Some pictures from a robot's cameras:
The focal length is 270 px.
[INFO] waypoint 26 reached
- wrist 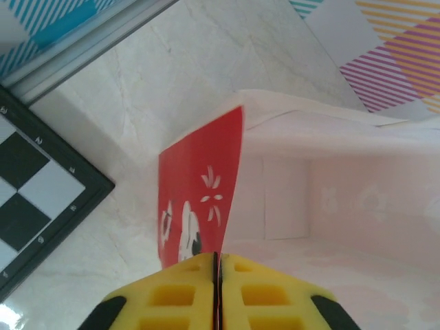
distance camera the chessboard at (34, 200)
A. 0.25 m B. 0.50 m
A. 0.25 m
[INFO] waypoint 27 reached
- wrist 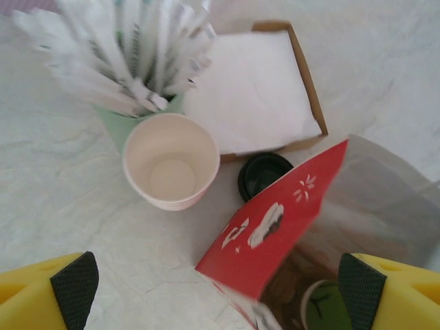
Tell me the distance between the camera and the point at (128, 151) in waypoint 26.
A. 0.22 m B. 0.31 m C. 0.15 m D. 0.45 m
B. 0.31 m
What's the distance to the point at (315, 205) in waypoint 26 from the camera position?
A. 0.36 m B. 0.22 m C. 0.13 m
A. 0.36 m
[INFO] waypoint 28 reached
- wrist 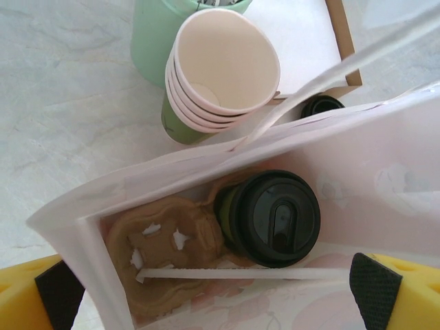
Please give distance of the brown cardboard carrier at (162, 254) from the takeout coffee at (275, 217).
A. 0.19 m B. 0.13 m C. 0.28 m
B. 0.13 m
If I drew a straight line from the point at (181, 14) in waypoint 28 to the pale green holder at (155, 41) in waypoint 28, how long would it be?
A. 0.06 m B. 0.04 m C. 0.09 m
A. 0.06 m
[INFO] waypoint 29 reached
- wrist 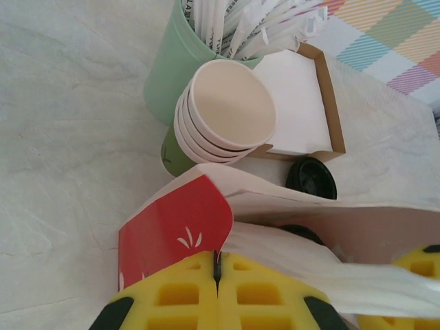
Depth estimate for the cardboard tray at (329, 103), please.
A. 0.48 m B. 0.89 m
A. 0.48 m
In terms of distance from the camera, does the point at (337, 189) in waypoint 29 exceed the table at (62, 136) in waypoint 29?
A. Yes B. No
A. Yes
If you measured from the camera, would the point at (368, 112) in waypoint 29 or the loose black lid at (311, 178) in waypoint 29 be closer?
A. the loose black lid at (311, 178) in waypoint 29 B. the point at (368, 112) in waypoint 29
A. the loose black lid at (311, 178) in waypoint 29
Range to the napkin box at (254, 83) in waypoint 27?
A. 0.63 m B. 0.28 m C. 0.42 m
C. 0.42 m
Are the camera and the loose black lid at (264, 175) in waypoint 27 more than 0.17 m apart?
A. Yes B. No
A. Yes
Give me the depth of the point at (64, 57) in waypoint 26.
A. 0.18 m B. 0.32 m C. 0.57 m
B. 0.32 m
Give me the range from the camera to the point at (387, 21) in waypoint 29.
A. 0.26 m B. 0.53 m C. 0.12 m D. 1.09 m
B. 0.53 m
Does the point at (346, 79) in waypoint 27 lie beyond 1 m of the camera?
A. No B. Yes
A. No
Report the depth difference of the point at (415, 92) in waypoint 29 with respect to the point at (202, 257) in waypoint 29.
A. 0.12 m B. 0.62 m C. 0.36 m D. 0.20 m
B. 0.62 m
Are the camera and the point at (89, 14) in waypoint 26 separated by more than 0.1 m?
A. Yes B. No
A. Yes
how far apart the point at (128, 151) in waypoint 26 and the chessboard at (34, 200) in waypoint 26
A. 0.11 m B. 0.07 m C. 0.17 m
A. 0.11 m
